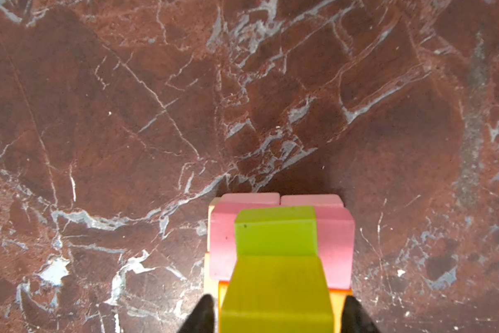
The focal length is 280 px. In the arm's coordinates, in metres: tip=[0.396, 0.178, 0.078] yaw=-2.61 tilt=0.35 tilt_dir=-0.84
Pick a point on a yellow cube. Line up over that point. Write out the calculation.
Yellow cube: pixel (277, 324)
Spot straight below the gripper: (271, 308)
Error right in the picture ≈ 0.003 m
Error up in the picture ≈ 0.009 m (measured parallel to the ground, though from here the point appears below the landing spot)
Picture right, in the arm's axes = (cos(yaw), sin(yaw)) = (cos(-2.61), sin(-2.61)) = (-0.862, -0.507)
Picture up, in the arm's axes = (-sin(yaw), cos(yaw)) = (0.507, -0.862)
Move = error right × picture right + error up × picture up = 0.003 × (-0.862, -0.507) + 0.009 × (0.507, -0.862) = (0.002, -0.009) m
Target = tip + move = (0.396, 0.178) + (0.002, -0.009) = (0.398, 0.169) m
Length of the move = √(0.002² + (-0.009)²) = 0.009 m
Lined up already (within 0.02 m)? 0.009 < 0.02, so yes
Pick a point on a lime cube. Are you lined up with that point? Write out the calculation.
Lime cube: pixel (274, 231)
Spot straight below the gripper: (271, 308)
Error right in the picture ≈ 0.001 m
Error up in the picture ≈ 0.021 m
Picture right, in the arm's axes = (cos(yaw), sin(yaw)) = (cos(-2.61), sin(-2.61)) = (-0.862, -0.507)
Picture up, in the arm's axes = (-sin(yaw), cos(yaw)) = (0.507, -0.862)
Move = error right × picture right + error up × picture up = 0.001 × (-0.862, -0.507) + 0.021 × (0.507, -0.862) = (0.010, -0.019) m
Target = tip + move = (0.396, 0.178) + (0.010, -0.019) = (0.406, 0.159) m
Length of the move = √(0.010² + (-0.019)²) = 0.021 m
Lined up (within 0.02 m)? 0.021 ≥ 0.02, so no
